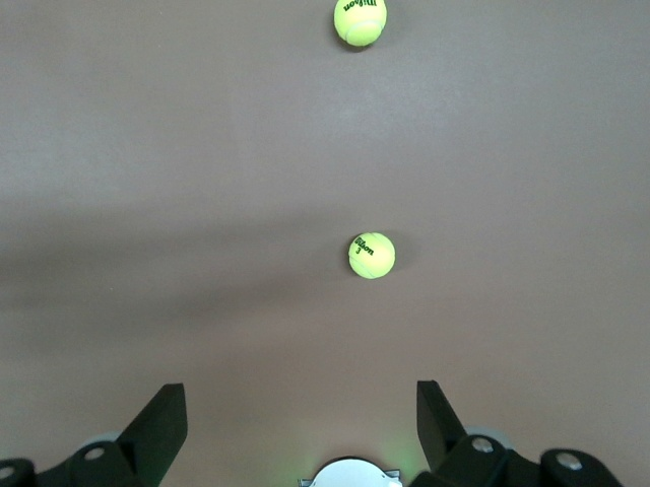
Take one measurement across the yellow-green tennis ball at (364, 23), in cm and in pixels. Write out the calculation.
Physical size ~ 6.6 cm
Opposite edges: (334, 23), (385, 23)
Size in pixels = 385 - 334 = 51 px
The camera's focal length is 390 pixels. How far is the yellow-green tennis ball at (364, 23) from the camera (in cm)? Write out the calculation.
Distance from the camera = focal length * physical size / size in pixels = 390 * 6.6 / 51 = 50.5 cm
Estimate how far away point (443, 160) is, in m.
0.585
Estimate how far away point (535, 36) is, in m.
0.544
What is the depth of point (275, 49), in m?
0.549
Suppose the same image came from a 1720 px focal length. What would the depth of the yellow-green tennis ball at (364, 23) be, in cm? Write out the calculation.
Distance from the camera = focal length * physical size / size in pixels = 1720 * 6.6 / 51 = 222.6 cm
